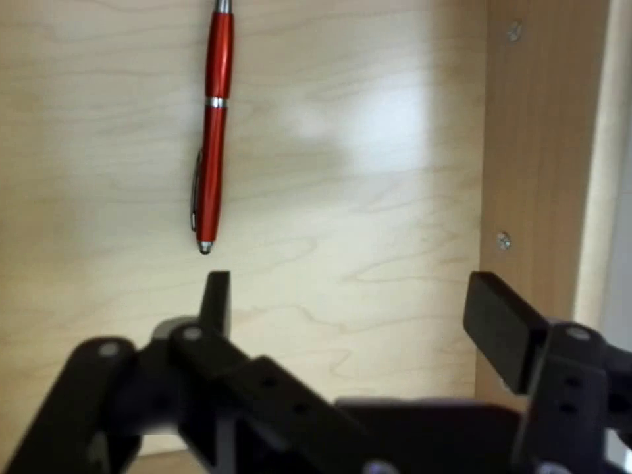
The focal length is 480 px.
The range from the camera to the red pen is 10.0 inches.
